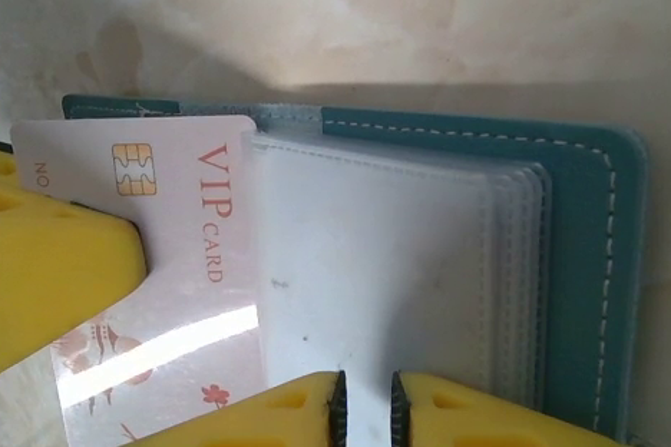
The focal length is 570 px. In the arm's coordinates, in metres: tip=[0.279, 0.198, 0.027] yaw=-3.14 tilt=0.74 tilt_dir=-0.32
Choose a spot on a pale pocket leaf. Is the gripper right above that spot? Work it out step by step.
Pale pocket leaf: at (383, 267)
Where the gripper would land: (385, 390)
Offset right in the picture ~ 0.001 m
Offset up in the picture ~ 0.023 m
Picture right, in the arm's axes = (cos(yaw), sin(yaw)) = (cos(-3.14), sin(-3.14)) = (-1.000, -0.002)
Picture up, in the arm's axes = (-sin(yaw), cos(yaw)) = (0.002, -1.000)
Move = offset right * picture right + offset up * picture up = 0.001 * (-1.000, -0.002) + 0.023 * (0.002, -1.000) = (-0.001, -0.023) m
Target = tip + move = (0.279, 0.198) + (-0.001, -0.023) = (0.278, 0.175) m
Length of the move = sqrt((-0.001)**2 + (-0.023)**2) = 0.023 m
Lined up (within 0.02 m)? 0.023 >= 0.02, so no
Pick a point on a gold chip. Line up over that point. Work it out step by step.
Gold chip: at (135, 169)
Where the gripper would land: (385, 390)
Offset right in the picture ~ -0.059 m
Offset up in the picture ~ 0.032 m
Picture right, in the arm's axes = (cos(yaw), sin(yaw)) = (cos(-3.14), sin(-3.14)) = (-1.000, -0.002)
Picture up, in the arm's axes = (-sin(yaw), cos(yaw)) = (0.002, -1.000)
Move = offset right * picture right + offset up * picture up = -0.059 * (-1.000, -0.002) + 0.032 * (0.002, -1.000) = (0.059, -0.032) m
Target = tip + move = (0.279, 0.198) + (0.059, -0.032) = (0.338, 0.166) m
Length of the move = sqrt(0.059**2 + (-0.032)**2) = 0.067 m
Lined up already (within 0.02 m)? 0.067 >= 0.02, so no
